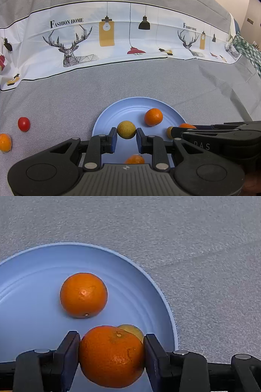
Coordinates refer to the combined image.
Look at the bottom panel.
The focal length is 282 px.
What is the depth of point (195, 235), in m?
0.274
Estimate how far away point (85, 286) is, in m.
0.219
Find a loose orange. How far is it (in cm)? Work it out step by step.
Pixel: (82, 294)
Endpoints: (59, 295), (108, 295)
Apparent span = 108 - 59 = 49 px
Physical span ≈ 3.9 cm
Depth = focal length × physical span / apparent span = 282 × 3.9 / 49 = 22.4 cm
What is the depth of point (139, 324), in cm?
22.7
